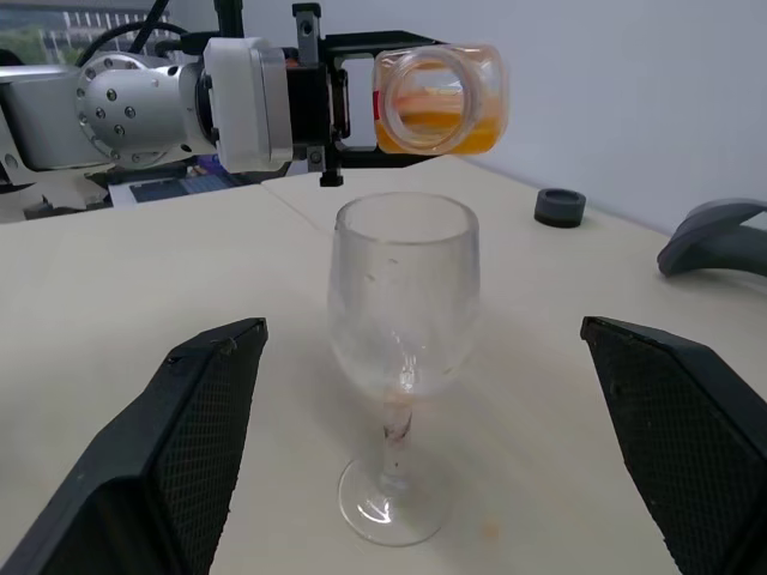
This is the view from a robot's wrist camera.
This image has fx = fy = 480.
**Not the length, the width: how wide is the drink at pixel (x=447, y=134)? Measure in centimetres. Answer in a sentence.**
The real width of the drink at pixel (x=447, y=134) is roughly 5.3 centimetres.

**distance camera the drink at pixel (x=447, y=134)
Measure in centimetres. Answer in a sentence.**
The image puts the drink at pixel (x=447, y=134) at a depth of 18.9 centimetres.

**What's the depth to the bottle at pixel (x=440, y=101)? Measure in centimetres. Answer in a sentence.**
In this image, the depth of the bottle at pixel (x=440, y=101) is roughly 18.6 centimetres.

